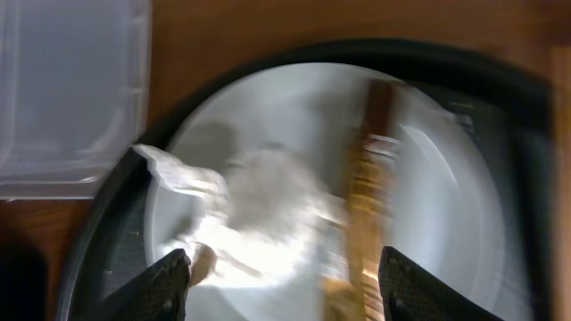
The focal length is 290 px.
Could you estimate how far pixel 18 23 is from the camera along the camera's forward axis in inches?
7.75

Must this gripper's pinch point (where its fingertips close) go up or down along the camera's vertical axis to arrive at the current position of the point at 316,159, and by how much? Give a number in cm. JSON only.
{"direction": "up", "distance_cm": 3.5}

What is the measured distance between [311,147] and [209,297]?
0.108m

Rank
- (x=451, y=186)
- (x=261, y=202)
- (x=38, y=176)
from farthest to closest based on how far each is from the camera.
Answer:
1. (x=38, y=176)
2. (x=451, y=186)
3. (x=261, y=202)

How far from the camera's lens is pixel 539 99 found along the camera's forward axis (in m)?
0.157

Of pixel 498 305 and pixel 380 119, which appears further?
pixel 498 305

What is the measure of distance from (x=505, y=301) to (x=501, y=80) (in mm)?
128

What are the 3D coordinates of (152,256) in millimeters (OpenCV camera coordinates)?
(-75, 54, 162)

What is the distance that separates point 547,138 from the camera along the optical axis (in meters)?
0.166

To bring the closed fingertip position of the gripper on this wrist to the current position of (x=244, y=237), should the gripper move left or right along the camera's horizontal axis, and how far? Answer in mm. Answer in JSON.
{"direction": "left", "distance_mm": 20}

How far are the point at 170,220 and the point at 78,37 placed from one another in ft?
0.463

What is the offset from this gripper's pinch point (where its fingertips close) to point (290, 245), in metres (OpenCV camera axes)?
(0.003, 0.007, 0.043)

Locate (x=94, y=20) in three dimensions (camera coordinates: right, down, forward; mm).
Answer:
(-129, -94, 192)

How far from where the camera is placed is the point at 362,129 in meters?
0.147

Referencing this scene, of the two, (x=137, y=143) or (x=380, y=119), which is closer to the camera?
(x=380, y=119)

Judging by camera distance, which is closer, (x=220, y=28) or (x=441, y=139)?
(x=441, y=139)

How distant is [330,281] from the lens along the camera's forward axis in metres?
0.165

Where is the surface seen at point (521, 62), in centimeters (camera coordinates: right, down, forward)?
(14.6, -6.1, 17.7)

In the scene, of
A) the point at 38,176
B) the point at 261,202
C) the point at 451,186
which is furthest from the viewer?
the point at 38,176

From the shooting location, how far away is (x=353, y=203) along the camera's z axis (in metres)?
0.150

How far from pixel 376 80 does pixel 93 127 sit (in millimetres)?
178

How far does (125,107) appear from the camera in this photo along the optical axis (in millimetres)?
183

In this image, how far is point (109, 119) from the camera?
0.186m

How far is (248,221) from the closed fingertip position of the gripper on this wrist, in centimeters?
4.9

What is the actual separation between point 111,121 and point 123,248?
0.081 metres

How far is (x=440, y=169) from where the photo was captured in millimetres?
163

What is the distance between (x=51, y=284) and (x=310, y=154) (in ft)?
0.617
